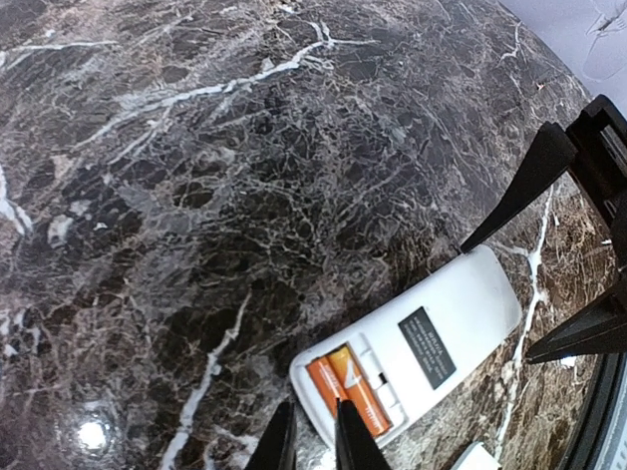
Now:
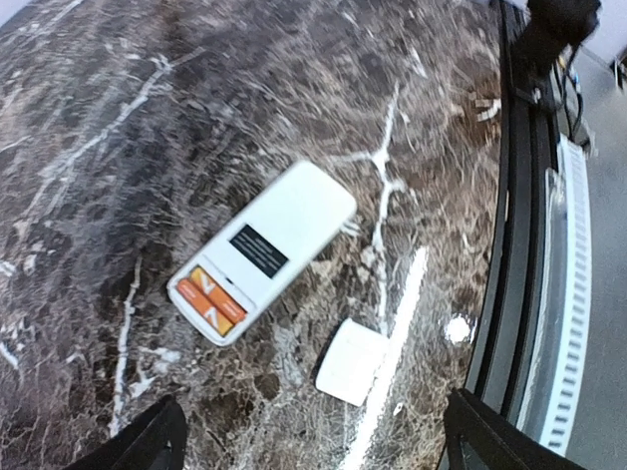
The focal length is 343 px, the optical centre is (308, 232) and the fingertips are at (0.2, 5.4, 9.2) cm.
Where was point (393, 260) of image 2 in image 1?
[524, 381]
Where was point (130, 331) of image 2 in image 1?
[205, 400]
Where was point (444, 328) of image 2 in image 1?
[538, 459]
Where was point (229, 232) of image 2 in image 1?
[399, 310]
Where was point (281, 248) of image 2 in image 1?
[451, 353]
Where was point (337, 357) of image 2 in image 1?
out of view
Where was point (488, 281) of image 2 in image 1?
[579, 417]
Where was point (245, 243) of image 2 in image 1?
[416, 334]
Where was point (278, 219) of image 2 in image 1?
[455, 310]
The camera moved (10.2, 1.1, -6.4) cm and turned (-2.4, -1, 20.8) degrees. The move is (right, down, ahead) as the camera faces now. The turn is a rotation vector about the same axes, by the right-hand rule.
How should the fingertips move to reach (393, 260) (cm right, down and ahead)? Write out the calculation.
Match in image 1: (524, 381)
Lens distortion: too large to triangulate
Estimated depth ≈ 23.7 cm
Right of the camera = (x - centre x) * depth / focal length = (393 - 308) * 23.7 / 343 = 5.9 cm
Down from the camera = (y - centre y) * depth / focal length = (260 - 232) * 23.7 / 343 = 1.9 cm
From the fingertips = (right, down, depth) - fingertips = (5.9, 1.9, 23.7) - (0.2, 5.4, 9.2) = (5.7, -3.5, 14.5) cm
Is that point where the fingertips would close? no
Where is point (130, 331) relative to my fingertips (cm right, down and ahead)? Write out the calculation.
Match in image 1: (205, 400)
Lens distortion: too large to triangulate
Estimated depth ≈ 19.7 cm
Right of the camera ≈ -11.7 cm
Down from the camera ≈ 6.5 cm
From the fingertips = (right, down, depth) - fingertips = (-11.7, 6.5, 19.7) - (0.2, 5.4, 9.2) = (-11.9, 1.1, 10.5) cm
Is that point where the fingertips would close? no
